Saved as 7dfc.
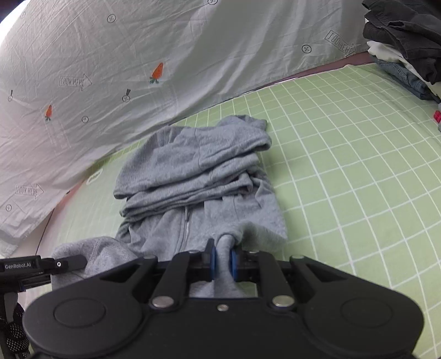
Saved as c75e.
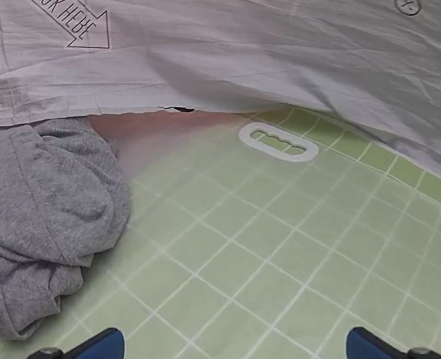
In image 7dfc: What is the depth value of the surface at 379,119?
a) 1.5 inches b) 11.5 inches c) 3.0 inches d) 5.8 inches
b
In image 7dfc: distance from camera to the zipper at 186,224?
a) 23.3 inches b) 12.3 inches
b
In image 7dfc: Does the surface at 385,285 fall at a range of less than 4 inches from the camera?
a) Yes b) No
b
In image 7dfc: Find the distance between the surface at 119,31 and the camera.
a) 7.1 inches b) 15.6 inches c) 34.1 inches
b
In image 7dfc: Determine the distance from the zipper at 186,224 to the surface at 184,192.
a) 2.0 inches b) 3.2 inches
a
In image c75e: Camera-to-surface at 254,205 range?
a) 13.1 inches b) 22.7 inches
a
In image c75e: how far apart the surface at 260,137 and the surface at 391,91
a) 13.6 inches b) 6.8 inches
b
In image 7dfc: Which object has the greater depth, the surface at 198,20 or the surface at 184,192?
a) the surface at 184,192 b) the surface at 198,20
b
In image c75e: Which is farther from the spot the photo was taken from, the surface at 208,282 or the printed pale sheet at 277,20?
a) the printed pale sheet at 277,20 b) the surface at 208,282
a
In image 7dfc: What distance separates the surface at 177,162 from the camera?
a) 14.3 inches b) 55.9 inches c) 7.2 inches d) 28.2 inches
a
